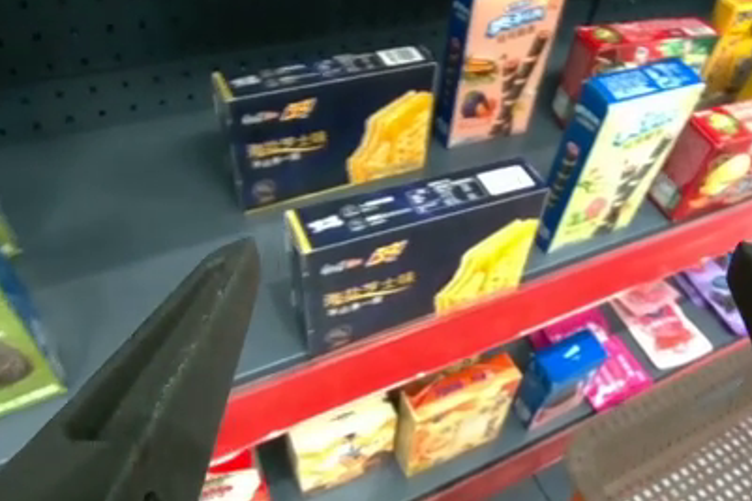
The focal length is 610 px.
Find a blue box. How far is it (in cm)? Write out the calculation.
Position in the image: (327, 119)
Edge pixels: (228, 142), (432, 111)
Size in the image = √((432 − 228)² + (142 − 111)²) = 206 px
True size ≈ 17.1 cm
Distance = focal length × true size ÷ size in the image = 610 × 17.1 ÷ 206 = 50.6 cm
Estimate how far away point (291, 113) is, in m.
0.46
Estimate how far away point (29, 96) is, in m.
0.51
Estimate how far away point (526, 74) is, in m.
0.55
